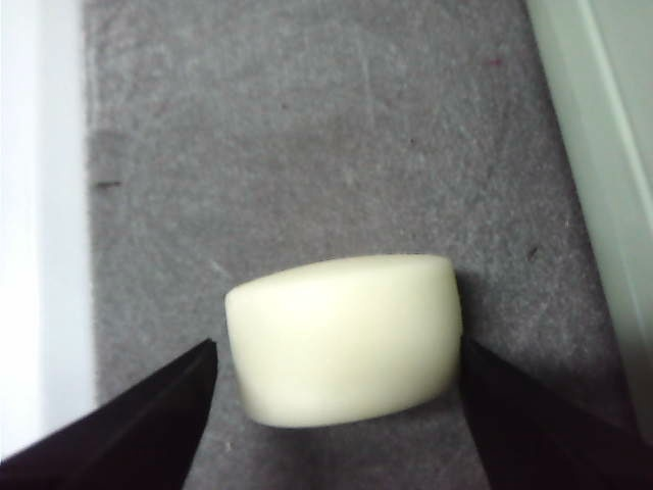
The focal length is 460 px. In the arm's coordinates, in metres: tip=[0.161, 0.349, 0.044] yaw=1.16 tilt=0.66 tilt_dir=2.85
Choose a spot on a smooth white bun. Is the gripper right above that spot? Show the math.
Smooth white bun: pixel (342, 338)
Spot straight below the gripper: (338, 353)
Gap right in the image ~ 0.002 m
Gap up in the image ~ 0.002 m
Image right, in the arm's axes = (cos(yaw), sin(yaw)) = (cos(1.16), sin(1.16)) = (0.399, 0.917)
Image up, in the arm's axes = (-sin(yaw), cos(yaw)) = (-0.917, 0.399)
Move = gap right * image right + gap up * image up = 0.002 * (0.399, 0.917) + 0.002 * (-0.917, 0.399) = (-0.001, 0.003) m
Goal = tip + move = (0.161, 0.349) + (-0.001, 0.003) = (0.160, 0.352) m
Distance to move = sqrt((-0.001)**2 + 0.003**2) = 0.003 m
Lined up (within 0.02 m)? 0.003 < 0.02, so yes
